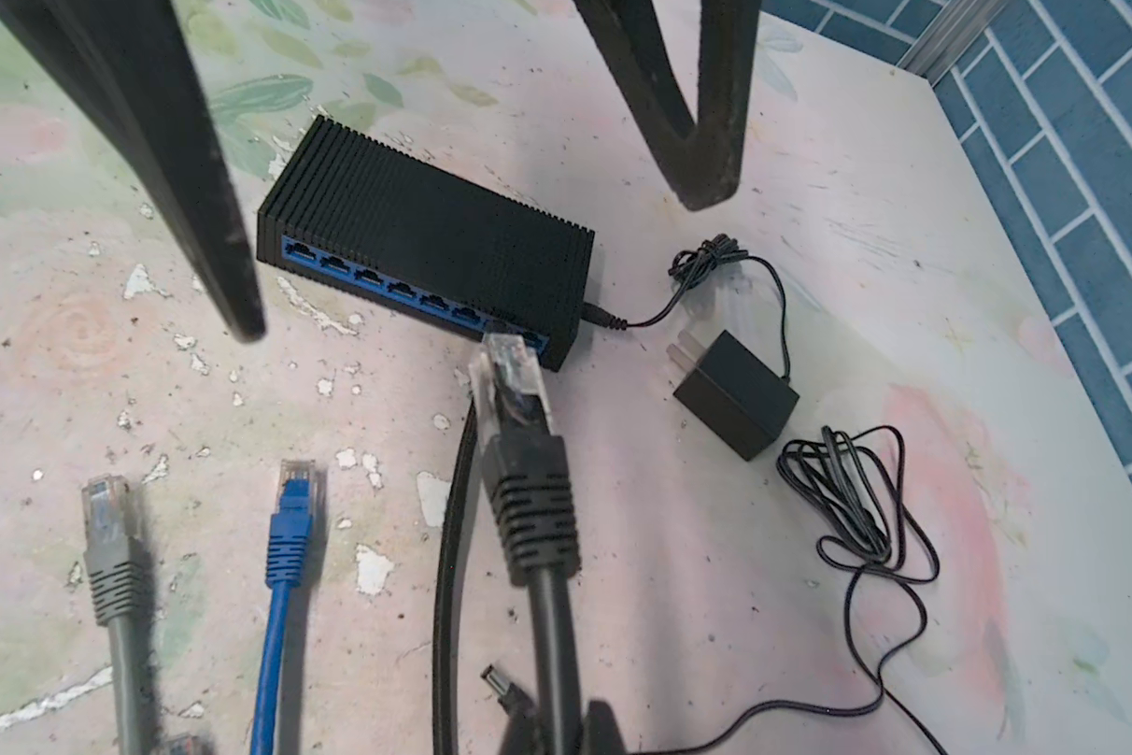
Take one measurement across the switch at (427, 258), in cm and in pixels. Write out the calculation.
Physical size ~ 6.8 cm
Edges: (404, 313), (462, 178)
Apparent size = sqrt((462 - 404)**2 + (313 - 178)**2) = 147 px
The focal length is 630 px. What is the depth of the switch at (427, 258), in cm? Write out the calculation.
Depth = focal length * physical size / apparent size = 630 * 6.8 / 147 = 29.1 cm
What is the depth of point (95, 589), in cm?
19.1
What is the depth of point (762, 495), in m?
0.308
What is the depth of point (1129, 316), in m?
0.472
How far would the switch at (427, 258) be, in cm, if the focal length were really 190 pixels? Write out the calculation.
Depth = focal length * physical size / apparent size = 190 * 6.8 / 147 = 8.8 cm
